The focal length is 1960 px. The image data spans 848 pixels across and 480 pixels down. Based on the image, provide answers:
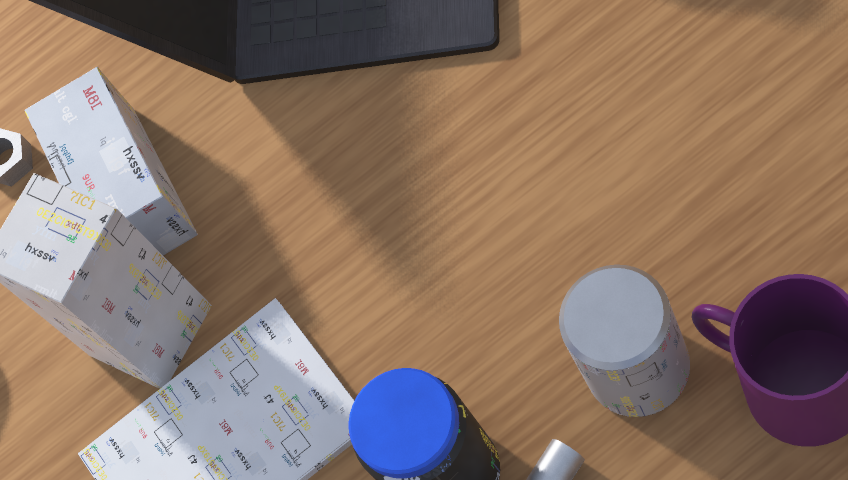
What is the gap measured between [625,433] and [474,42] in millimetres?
333

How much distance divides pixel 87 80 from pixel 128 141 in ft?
0.222

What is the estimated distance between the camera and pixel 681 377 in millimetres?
1348

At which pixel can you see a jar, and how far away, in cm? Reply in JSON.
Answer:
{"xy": [418, 431], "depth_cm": 126.6}

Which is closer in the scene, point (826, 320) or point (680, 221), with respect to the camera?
point (826, 320)

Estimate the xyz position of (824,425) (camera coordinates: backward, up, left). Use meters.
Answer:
(-1.292, -0.122, -0.264)

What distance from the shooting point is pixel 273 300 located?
1.465 meters

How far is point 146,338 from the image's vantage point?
4.650ft

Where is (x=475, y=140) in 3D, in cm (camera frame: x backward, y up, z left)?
(-148.5, 7.5, -3.9)

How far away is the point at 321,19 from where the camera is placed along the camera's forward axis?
60.85 inches

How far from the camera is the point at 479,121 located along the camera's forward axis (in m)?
1.490

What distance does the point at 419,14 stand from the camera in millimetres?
1526

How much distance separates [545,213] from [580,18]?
16.3 cm

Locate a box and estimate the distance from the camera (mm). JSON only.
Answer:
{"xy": [99, 281], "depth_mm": 1334}

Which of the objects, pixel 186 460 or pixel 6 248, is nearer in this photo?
pixel 6 248

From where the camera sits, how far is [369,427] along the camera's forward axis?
127.5 centimetres

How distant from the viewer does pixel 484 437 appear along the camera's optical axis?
4.389 feet

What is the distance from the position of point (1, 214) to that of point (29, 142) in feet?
0.211

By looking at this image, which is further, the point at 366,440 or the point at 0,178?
the point at 0,178
